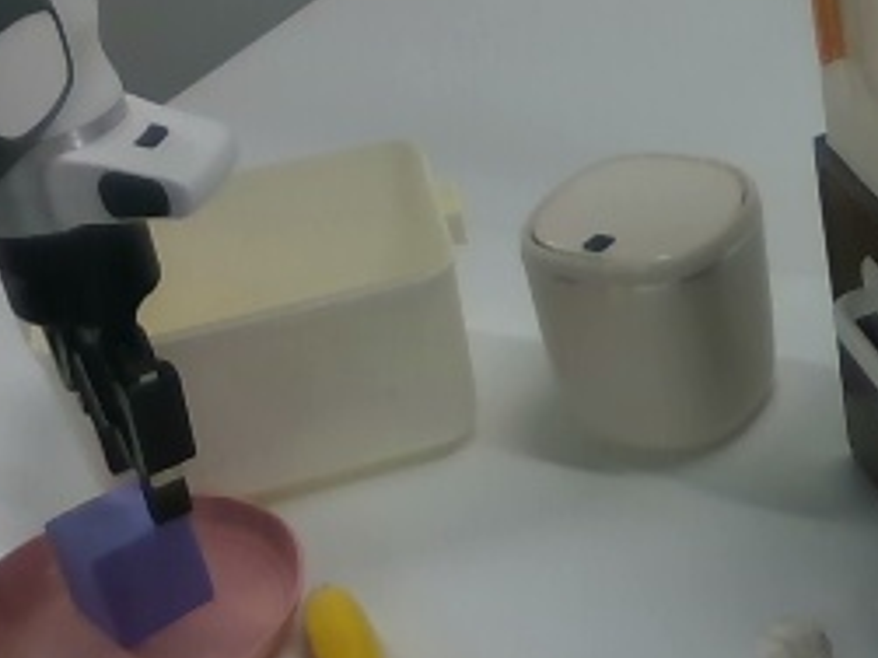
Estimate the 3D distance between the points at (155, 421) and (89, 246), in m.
0.092
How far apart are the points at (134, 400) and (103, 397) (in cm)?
4.3
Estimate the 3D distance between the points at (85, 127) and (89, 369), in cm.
13.5
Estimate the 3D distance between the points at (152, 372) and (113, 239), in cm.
6.7
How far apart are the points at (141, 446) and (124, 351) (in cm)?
4.8
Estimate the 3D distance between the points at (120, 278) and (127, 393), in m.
0.057
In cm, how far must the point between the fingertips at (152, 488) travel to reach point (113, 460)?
3.1
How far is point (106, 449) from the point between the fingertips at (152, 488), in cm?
3.5
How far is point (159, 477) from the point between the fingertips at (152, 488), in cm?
5.2
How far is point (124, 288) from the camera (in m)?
1.042
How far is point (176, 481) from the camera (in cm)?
109.5
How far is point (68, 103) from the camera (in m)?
0.984
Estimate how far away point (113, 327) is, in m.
1.046
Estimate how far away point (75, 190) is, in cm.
99.3
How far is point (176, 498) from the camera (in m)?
1.102
